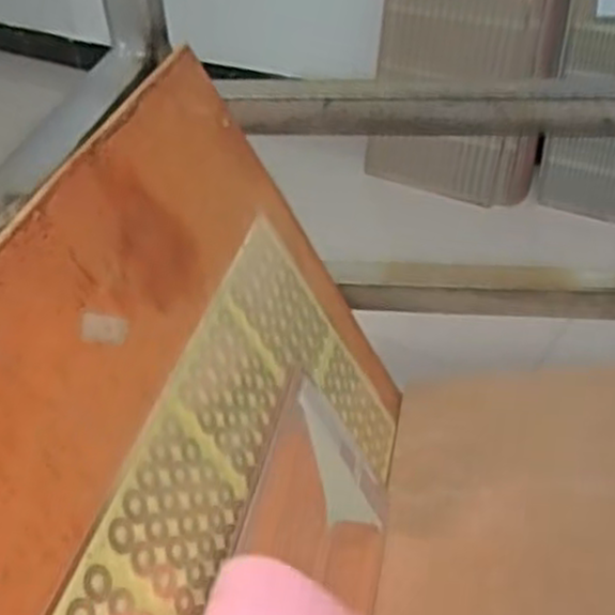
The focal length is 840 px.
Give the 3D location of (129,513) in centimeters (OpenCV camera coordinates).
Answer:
(-10.9, 12.7, 51.4)

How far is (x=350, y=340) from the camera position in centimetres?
85.8

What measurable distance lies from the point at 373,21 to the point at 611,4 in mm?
524

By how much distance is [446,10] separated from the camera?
1766mm

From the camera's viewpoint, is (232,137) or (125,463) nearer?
(125,463)

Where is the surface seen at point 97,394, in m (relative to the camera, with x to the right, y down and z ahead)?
(-0.131, 0.054, 0.529)

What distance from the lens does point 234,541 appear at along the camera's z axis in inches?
22.93

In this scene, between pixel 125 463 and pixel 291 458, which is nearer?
pixel 125 463

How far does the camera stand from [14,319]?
1.586ft

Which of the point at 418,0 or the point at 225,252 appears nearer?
the point at 225,252

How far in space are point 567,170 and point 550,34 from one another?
272 mm

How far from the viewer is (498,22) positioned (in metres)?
1.699

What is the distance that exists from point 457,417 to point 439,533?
0.492ft

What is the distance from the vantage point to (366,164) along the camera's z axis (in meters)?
1.958

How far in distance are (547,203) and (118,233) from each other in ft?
4.432

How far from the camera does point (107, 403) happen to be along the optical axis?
21.03 inches

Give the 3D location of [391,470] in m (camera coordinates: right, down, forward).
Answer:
(0.087, 0.167, 0.848)

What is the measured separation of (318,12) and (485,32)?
1.427ft

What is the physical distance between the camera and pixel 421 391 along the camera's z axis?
36.85 inches

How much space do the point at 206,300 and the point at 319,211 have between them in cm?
140.6

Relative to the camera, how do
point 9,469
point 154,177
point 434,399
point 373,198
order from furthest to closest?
point 373,198 > point 434,399 > point 154,177 > point 9,469

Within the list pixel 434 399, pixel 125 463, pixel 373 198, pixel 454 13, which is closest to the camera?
pixel 125 463

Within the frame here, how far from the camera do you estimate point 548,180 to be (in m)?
1.753
